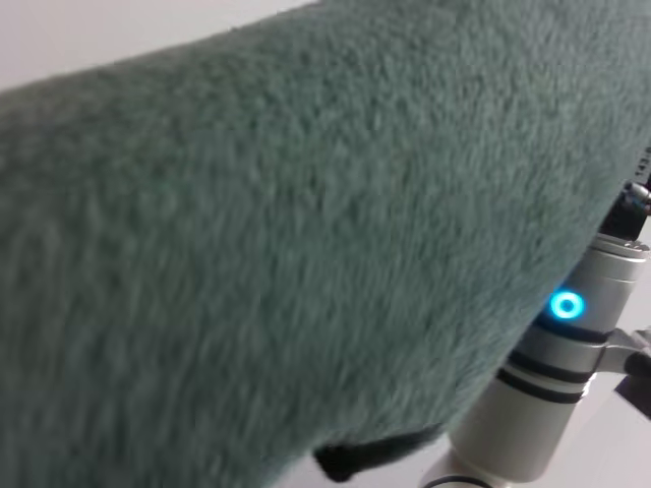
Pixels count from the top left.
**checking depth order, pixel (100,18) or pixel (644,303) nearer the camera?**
pixel (100,18)

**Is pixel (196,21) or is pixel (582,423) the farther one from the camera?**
pixel (582,423)

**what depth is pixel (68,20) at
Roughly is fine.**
around 15 inches

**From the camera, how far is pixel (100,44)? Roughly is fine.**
around 15 inches

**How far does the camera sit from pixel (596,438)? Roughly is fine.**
around 44 inches

